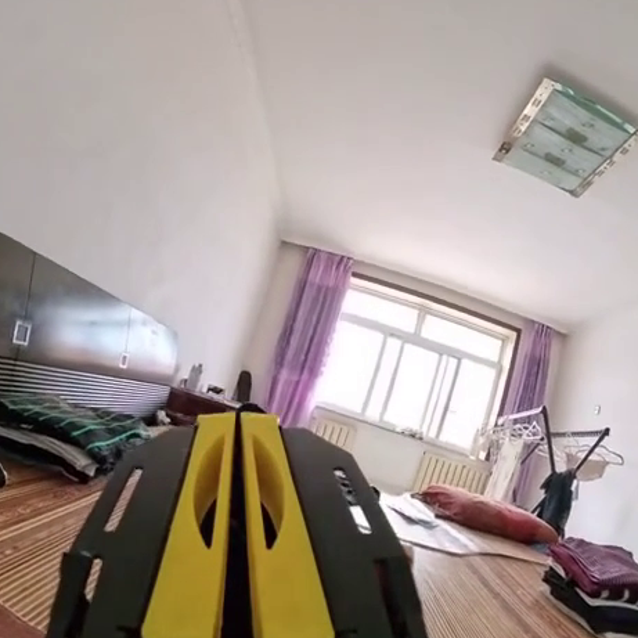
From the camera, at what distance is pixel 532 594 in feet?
3.029

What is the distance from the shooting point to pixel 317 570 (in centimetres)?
6.6

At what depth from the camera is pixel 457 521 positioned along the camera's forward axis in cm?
169.0

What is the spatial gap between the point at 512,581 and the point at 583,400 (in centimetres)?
384.5

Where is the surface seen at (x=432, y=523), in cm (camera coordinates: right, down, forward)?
(54.8, 87.8, 157.5)

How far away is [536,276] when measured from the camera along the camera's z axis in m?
4.082

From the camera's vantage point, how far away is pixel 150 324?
205.0 centimetres

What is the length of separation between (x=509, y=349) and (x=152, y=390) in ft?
14.827

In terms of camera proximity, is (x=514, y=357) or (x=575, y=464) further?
(x=514, y=357)

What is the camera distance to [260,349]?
15.883 feet

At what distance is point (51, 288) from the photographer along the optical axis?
1.169m

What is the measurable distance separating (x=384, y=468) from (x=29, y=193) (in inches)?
178.63

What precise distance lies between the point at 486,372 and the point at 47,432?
508.9cm

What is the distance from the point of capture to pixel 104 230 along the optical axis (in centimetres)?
151.4

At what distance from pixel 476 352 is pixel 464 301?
2.213ft

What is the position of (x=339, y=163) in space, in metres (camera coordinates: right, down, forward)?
(0.228, -1.424, 3.550)

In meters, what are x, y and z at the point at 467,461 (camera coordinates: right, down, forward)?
(1.916, 1.668, 4.557)

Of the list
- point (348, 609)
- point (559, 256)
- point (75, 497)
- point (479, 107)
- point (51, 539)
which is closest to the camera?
point (348, 609)

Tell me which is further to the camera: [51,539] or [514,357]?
[514,357]

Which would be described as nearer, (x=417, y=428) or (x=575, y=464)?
(x=575, y=464)

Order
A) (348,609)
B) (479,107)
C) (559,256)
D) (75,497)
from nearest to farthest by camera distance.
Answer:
1. (348,609)
2. (75,497)
3. (479,107)
4. (559,256)

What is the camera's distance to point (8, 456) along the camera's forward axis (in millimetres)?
748
